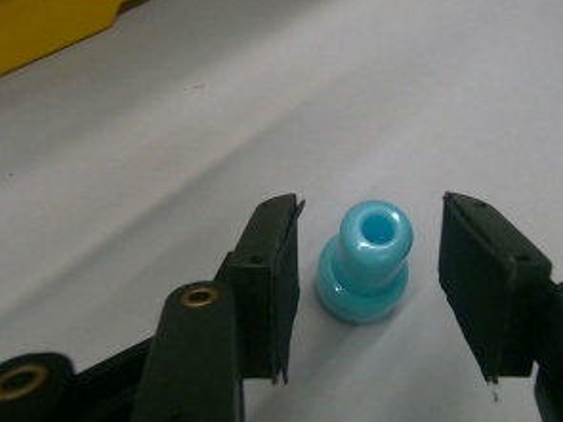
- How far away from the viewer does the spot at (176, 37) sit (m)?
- 0.185m
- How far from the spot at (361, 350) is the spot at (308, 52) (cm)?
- 12.7cm
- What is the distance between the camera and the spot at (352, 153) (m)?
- 0.153m
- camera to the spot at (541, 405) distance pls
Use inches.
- 2.5in
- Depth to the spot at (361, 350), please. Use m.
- 0.118m
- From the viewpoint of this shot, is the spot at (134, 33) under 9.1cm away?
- no
